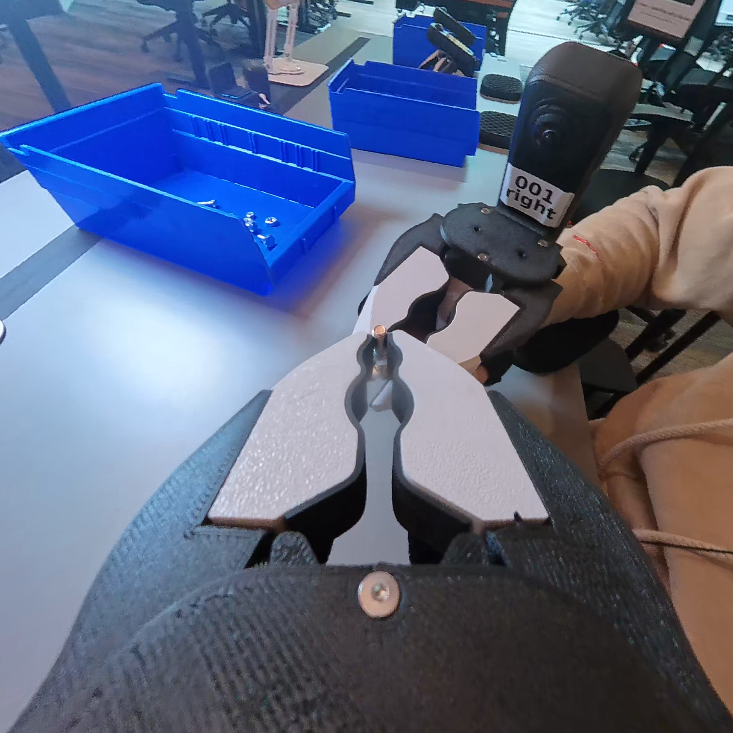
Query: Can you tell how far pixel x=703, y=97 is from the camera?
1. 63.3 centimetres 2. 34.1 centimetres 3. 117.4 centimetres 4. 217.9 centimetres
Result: 4.
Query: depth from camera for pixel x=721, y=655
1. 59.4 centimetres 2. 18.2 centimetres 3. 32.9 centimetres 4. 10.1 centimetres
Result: 2.
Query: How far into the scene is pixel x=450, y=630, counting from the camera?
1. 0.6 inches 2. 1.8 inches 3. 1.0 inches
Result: 2.
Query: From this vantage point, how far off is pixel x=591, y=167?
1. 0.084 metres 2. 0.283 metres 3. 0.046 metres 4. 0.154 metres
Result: 4.
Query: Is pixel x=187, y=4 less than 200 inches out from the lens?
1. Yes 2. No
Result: 1.
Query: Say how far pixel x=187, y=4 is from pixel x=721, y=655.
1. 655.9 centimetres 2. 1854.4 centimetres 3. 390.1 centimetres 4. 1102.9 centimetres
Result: 3.
